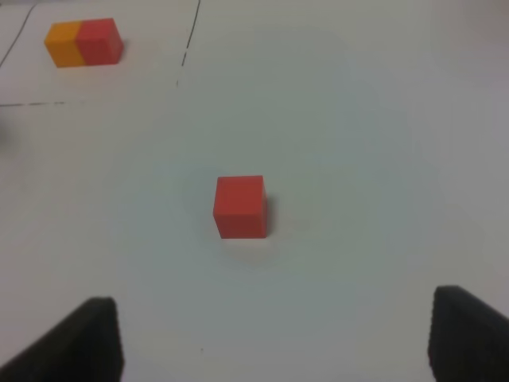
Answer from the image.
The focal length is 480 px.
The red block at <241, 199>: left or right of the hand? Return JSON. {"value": "left"}
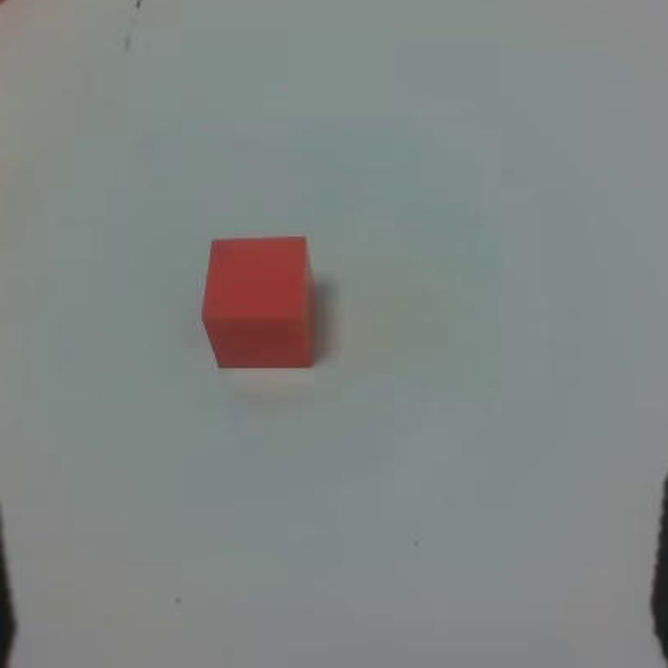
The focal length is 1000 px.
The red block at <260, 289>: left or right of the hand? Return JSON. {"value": "left"}
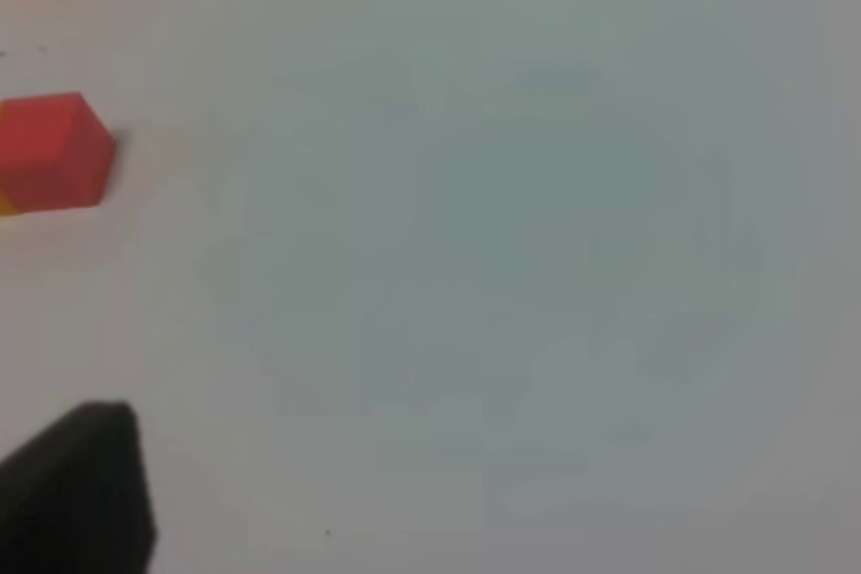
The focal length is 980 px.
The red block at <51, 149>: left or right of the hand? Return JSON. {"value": "left"}
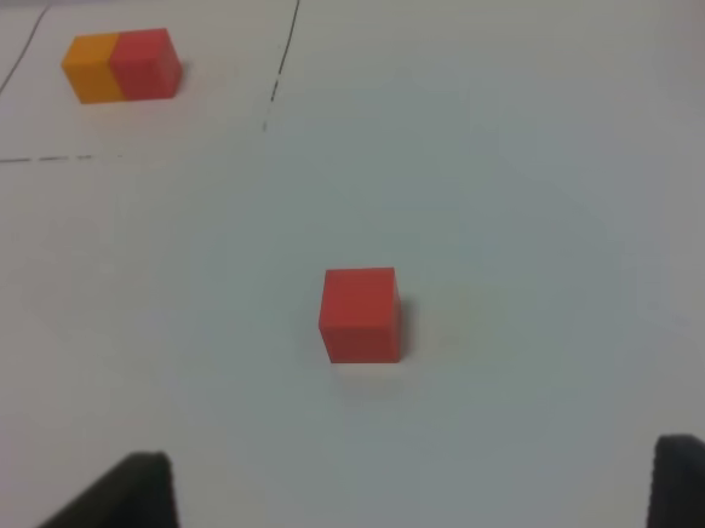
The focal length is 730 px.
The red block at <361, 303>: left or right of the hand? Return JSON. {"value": "left"}
